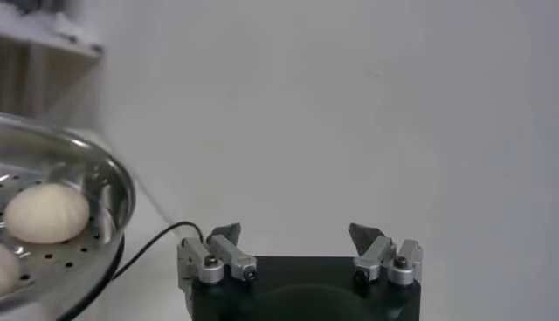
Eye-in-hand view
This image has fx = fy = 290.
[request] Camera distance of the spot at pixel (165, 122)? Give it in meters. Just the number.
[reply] 0.65
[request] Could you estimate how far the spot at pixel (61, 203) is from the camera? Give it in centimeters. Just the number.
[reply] 32
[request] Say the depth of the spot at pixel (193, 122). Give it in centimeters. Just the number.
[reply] 59
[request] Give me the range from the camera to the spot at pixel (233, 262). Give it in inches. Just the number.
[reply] 6
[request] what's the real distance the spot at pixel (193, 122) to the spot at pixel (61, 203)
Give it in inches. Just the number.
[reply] 12
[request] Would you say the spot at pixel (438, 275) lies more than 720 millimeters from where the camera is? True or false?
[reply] false
